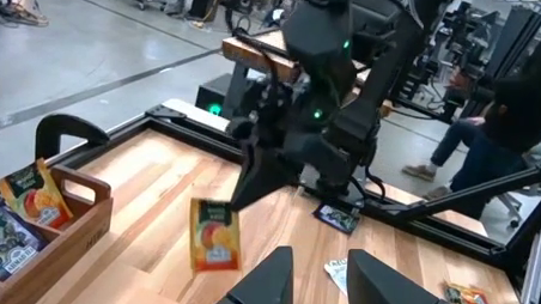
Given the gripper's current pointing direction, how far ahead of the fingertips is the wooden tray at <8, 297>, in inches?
6.8 in
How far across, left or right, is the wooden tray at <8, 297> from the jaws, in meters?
left: 0.244 m
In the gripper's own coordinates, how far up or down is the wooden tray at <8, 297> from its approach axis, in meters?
down: 0.127 m
